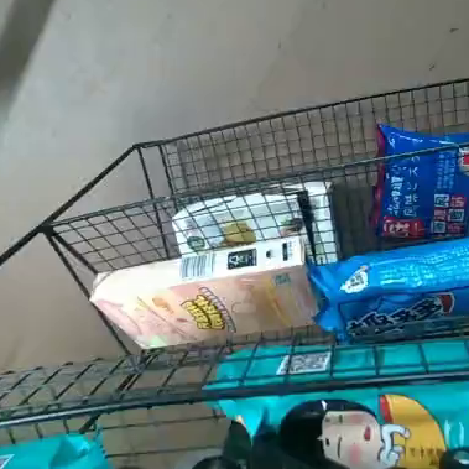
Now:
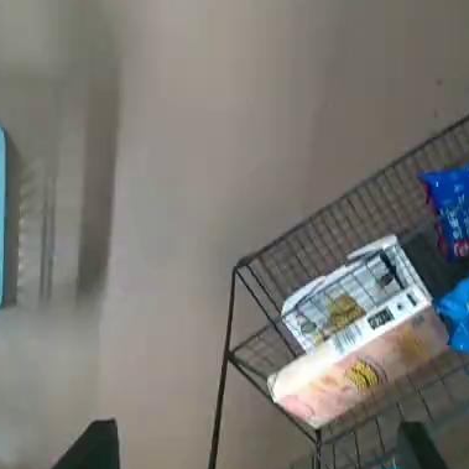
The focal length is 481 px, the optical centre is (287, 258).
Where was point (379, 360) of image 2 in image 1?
[227, 304]
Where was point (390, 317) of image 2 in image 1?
[253, 261]
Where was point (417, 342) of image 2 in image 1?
[277, 301]
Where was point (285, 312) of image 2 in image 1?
[179, 216]
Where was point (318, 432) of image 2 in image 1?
[143, 354]
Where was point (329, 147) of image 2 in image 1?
[301, 54]
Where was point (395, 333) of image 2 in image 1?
[251, 281]
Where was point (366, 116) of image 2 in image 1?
[356, 35]
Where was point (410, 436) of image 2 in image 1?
on the gripper
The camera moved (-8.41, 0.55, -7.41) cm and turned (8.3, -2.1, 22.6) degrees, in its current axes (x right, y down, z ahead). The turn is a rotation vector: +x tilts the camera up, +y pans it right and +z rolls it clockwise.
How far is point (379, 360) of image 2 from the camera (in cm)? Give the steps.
In image 1: (227, 304)
Lens distortion: small
Corrected for the turn = (227, 304) rotated by (-8.3, 2.1, -22.6) degrees = (280, 391)
Parallax in x = 280 - 379 = -99 px
Pixels from centre = 280 - 287 = -7 px
Depth = (focal length * move right - pixels from centre * move ahead) / parallax = (481 * (-8.41) - (-7) * (-7.41)) / (-99) = (-4045.21 - 51.87) / (-99) = -4097.08 / (-99) = 41.4 cm
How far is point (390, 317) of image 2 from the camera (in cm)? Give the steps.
In image 1: (253, 261)
Lens distortion: small
Corrected for the turn = (253, 261) rotated by (-8.3, 2.1, -22.6) degrees = (287, 339)
Parallax in x = 287 - 390 = -103 px
Pixels from centre = 287 - 287 = 0 px
Depth = (focal length * move right - pixels from centre * move ahead) / parallax = (481 * (-8.41) - 0 * (-7.41)) / (-103) = (-4045.21 - 0) / (-103) = -4045.21 / (-103) = 39.3 cm
